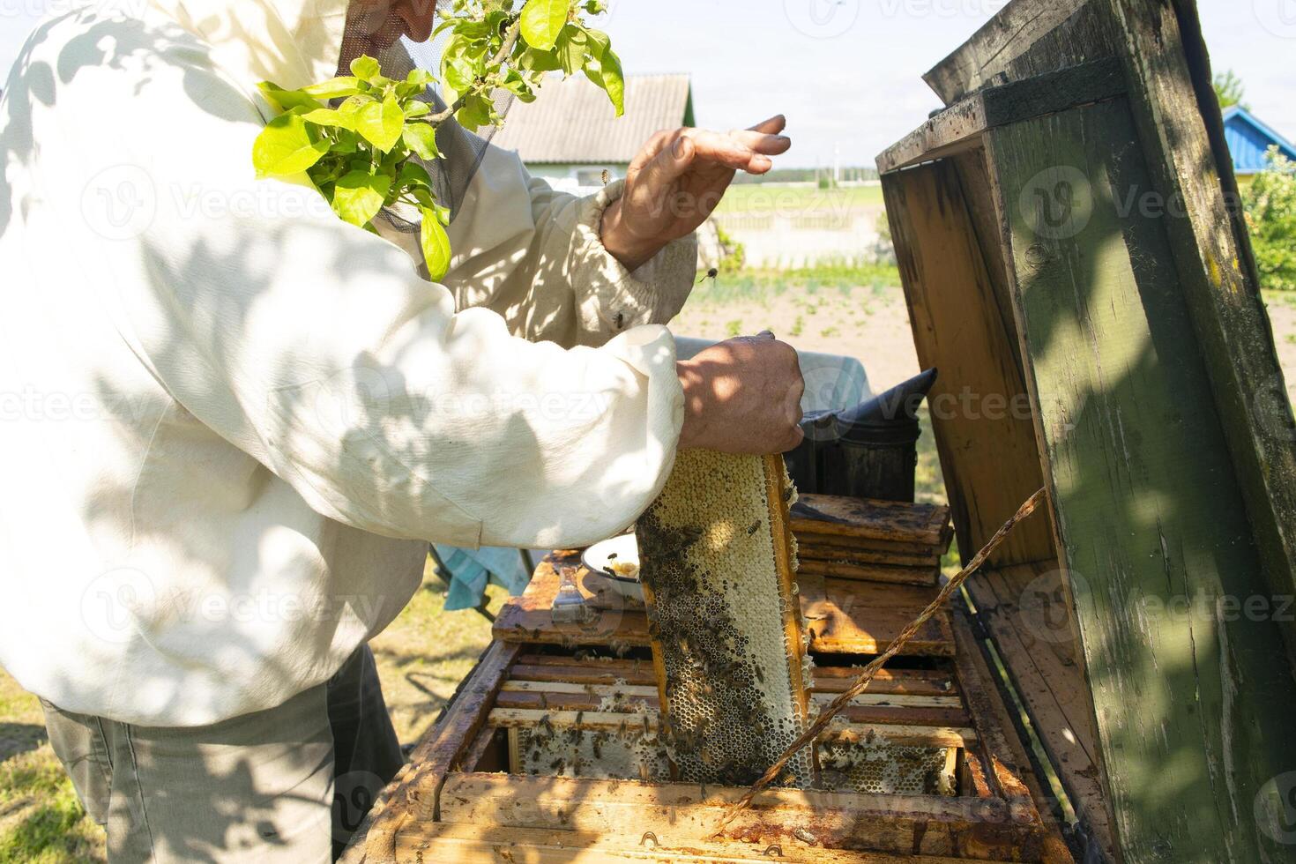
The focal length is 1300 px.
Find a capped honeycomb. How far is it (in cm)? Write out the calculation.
Pixel: (725, 618)
Edge pixels: (711, 452), (741, 784)
Size in the image = √((741 - 711)² + (784 - 452)²) = 333 px
Real size ≈ 32.0 cm
Distance from the camera = focal length · real size / size in the image = 1300 · 32.0 / 333 = 124.9 cm
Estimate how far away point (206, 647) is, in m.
1.11
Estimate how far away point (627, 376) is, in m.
1.05
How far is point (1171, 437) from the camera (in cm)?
101.2
